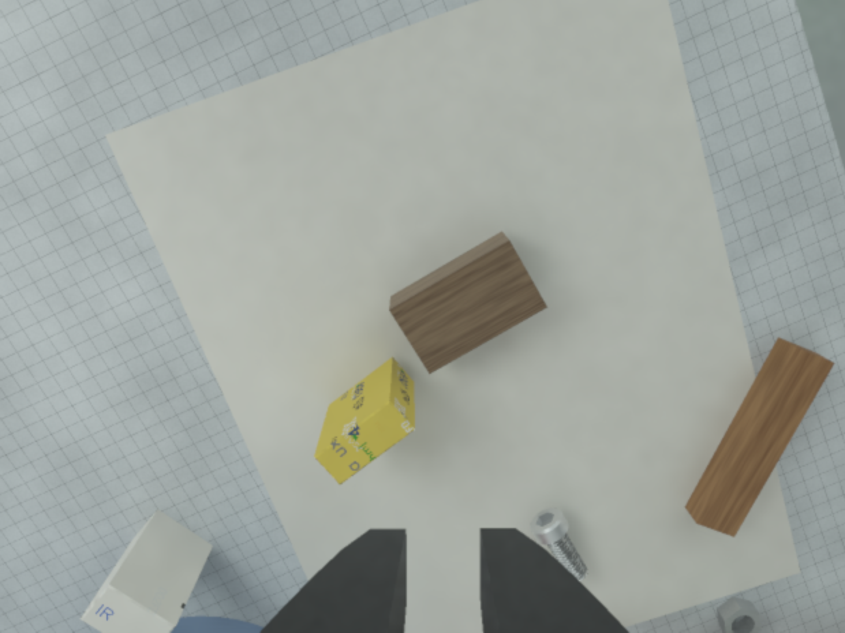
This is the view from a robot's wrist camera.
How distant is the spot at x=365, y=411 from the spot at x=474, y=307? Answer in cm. 6.6
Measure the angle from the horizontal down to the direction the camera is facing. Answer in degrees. 74
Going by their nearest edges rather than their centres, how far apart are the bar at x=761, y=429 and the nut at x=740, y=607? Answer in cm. 4.9
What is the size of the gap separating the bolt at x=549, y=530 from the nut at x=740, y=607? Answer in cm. 8.3
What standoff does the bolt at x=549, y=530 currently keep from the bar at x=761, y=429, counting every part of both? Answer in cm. 6.0
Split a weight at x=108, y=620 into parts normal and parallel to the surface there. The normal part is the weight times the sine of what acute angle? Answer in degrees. 90
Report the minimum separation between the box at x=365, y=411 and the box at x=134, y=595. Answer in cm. 9.8
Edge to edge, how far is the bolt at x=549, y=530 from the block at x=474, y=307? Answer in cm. 10.4
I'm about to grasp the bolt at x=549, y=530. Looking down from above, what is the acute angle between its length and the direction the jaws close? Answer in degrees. 61
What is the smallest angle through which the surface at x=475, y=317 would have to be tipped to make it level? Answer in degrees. 0
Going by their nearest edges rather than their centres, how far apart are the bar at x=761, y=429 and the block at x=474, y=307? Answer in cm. 12.1
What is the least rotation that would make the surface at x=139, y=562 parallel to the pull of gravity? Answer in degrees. 0
